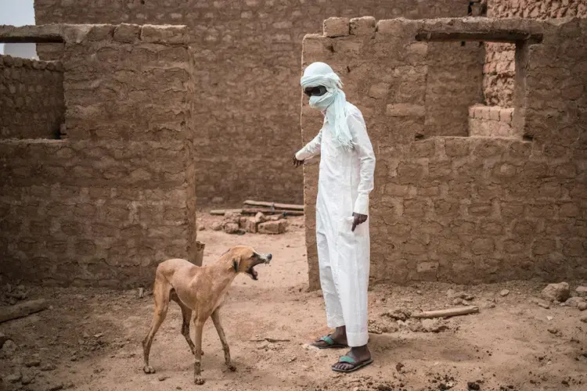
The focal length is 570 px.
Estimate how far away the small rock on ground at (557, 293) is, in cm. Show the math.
Edge pixels: (541, 292), (570, 292)
Real span ≈ 27.3 cm
Span in the image = 570 − 541 = 29 px
Depth = focal length × real span / span in the image = 570 × 27.3 / 29 = 536.6 cm
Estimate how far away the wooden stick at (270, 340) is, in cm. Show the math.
Edge pixels: (249, 339), (290, 341)
Real span ≈ 34.1 cm
Span in the image = √((290 − 249)² + (341 − 339)²) = 41 px
Depth = focal length × real span / span in the image = 570 × 34.1 / 41 = 474.1 cm
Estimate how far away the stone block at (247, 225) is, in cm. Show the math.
Edge pixels: (239, 223), (258, 223)
Real span ≈ 30.1 cm
Span in the image = 258 − 239 = 19 px
Depth = focal length × real span / span in the image = 570 × 30.1 / 19 = 903.0 cm
